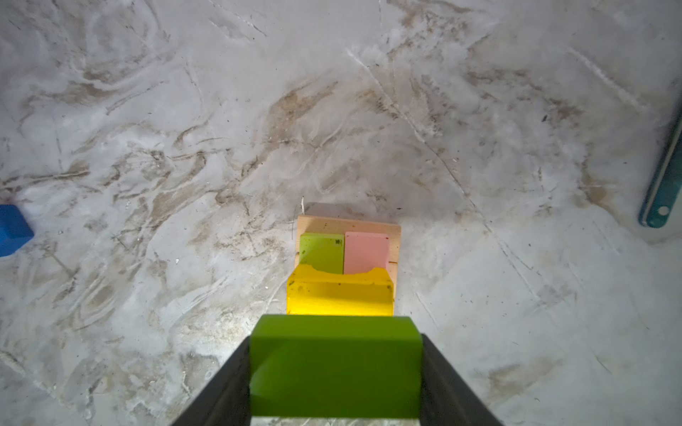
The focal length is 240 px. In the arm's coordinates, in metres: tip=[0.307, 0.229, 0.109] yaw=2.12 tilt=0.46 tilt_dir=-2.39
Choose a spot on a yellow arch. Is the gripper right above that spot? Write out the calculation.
Yellow arch: pixel (339, 295)
Spot straight below the gripper: (333, 347)
Error right in the picture ≈ 0.000 m
Error up in the picture ≈ 0.007 m
Picture right, in the arm's axes = (cos(yaw), sin(yaw)) = (cos(2.12), sin(2.12)) = (-0.522, 0.853)
Picture up, in the arm's axes = (-sin(yaw), cos(yaw)) = (-0.853, -0.522)
Move = error right * picture right + error up * picture up = 0.000 * (-0.522, 0.853) + 0.007 * (-0.853, -0.522) = (-0.006, -0.004) m
Goal = tip + move = (0.307, 0.229) + (-0.006, -0.004) = (0.301, 0.225) m
Length of the move = sqrt((-0.006)^2 + (-0.004)^2) = 0.007 m
Lined up (within 0.02 m)? 0.007 < 0.02, so yes
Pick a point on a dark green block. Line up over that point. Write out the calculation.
Dark green block: pixel (336, 365)
Spot straight below the gripper: (333, 347)
Error right in the picture ≈ 0.002 m
Error up in the picture ≈ 0.003 m
Picture right, in the arm's axes = (cos(yaw), sin(yaw)) = (cos(2.12), sin(2.12)) = (-0.522, 0.853)
Picture up, in the arm's axes = (-sin(yaw), cos(yaw)) = (-0.853, -0.522)
Move = error right * picture right + error up * picture up = 0.002 * (-0.522, 0.853) + 0.003 * (-0.853, -0.522) = (-0.004, 0.000) m
Goal = tip + move = (0.307, 0.229) + (-0.004, 0.000) = (0.303, 0.229) m
Length of the move = sqrt((-0.004)^2 + 0.000^2) = 0.004 m
Lined up before moving (within 0.02 m)? 0.004 < 0.02, so yes
